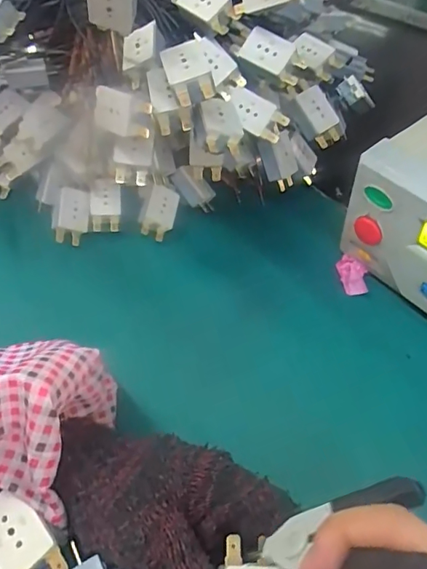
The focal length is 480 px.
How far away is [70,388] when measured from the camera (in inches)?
10.13

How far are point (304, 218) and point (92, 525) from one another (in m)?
0.319

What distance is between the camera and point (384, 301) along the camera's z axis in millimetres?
394

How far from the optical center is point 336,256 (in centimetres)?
42.4

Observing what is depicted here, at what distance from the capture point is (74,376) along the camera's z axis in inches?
10.36

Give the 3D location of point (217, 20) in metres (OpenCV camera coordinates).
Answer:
(0.003, -0.206, 0.365)

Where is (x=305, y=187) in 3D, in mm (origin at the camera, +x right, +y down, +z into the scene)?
(92, -98, 478)

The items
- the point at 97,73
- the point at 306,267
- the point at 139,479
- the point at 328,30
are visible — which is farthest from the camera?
the point at 328,30

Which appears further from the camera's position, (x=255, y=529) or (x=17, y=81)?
(x=17, y=81)

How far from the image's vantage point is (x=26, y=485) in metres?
0.245

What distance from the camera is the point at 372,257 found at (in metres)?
0.391

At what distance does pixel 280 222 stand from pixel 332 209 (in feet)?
0.180

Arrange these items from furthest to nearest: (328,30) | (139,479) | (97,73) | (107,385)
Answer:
(328,30) > (97,73) > (107,385) > (139,479)

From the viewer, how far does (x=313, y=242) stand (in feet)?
1.440

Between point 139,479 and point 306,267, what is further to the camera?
point 306,267

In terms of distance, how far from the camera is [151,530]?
0.737ft

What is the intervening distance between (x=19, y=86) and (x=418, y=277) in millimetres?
389

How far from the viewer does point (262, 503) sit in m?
0.236

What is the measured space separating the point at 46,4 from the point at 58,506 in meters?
0.393

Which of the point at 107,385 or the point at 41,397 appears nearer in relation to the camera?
the point at 41,397

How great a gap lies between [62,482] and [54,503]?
0.012m

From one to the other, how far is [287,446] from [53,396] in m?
0.212

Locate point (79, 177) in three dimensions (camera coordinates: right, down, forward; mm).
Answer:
(-121, -98, 435)
